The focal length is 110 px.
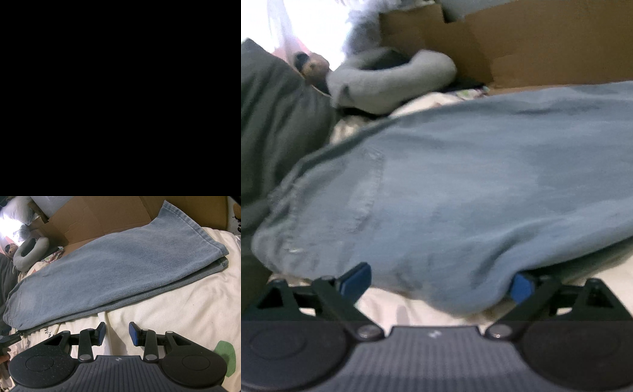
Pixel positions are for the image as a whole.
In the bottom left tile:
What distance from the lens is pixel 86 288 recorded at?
0.242m

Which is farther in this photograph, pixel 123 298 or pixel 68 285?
pixel 68 285

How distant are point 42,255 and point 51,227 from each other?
0.178m

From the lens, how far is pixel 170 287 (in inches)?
6.44

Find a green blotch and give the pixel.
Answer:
(225, 357)

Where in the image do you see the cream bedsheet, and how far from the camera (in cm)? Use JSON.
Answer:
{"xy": [173, 313], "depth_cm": 15.6}

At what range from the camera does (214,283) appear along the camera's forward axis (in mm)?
131

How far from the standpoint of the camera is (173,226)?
0.199m

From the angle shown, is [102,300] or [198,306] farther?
[102,300]

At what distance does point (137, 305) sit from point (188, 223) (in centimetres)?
21.3

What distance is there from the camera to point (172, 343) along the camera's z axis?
0.068m

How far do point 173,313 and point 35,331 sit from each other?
0.422 meters

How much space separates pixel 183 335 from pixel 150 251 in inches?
6.48

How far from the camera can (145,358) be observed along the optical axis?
0.184 feet

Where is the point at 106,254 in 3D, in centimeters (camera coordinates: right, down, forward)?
(-3.1, -10.6, 25.8)

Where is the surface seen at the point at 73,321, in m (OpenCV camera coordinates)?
(-0.104, 0.055, 0.239)

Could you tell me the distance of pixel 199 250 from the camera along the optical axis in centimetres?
14.8

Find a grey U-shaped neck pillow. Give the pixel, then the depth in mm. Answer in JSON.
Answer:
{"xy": [30, 254], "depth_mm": 479}

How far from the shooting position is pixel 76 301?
0.243m

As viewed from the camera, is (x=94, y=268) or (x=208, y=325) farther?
(x=94, y=268)
